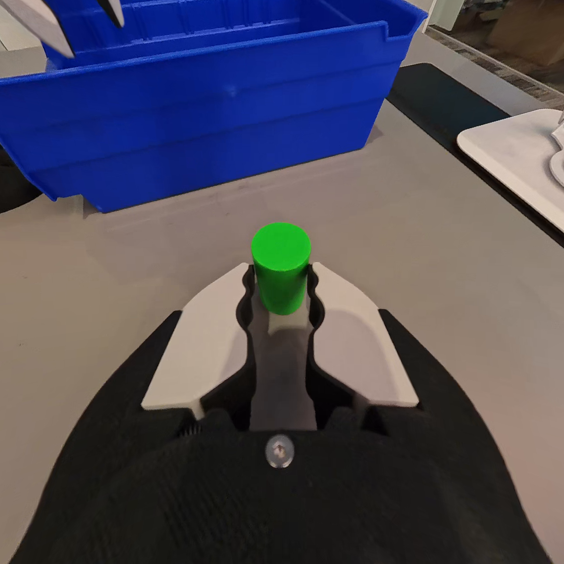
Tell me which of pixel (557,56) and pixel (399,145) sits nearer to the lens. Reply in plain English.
Depth-wise, of pixel (557,56) and pixel (399,145), the nearer is pixel (399,145).

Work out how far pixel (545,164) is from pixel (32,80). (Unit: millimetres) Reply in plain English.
The segment joining pixel (545,164) and pixel (32,80) has a length of 410 millimeters.

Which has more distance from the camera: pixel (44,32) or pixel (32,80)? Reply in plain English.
Comparing pixel (44,32) and pixel (32,80), the more distant object is pixel (44,32).

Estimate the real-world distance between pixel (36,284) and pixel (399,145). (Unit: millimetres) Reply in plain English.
The estimated distance from pixel (399,145) to pixel (36,284) is 353 millimeters.

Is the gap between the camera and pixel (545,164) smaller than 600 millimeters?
Yep

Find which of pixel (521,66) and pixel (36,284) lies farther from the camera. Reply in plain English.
Ranking pixel (521,66) and pixel (36,284) by depth, the farther comes out as pixel (521,66).

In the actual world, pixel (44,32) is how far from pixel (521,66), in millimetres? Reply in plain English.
The vector from pixel (44,32) to pixel (521,66) has a length of 3281 millimeters.

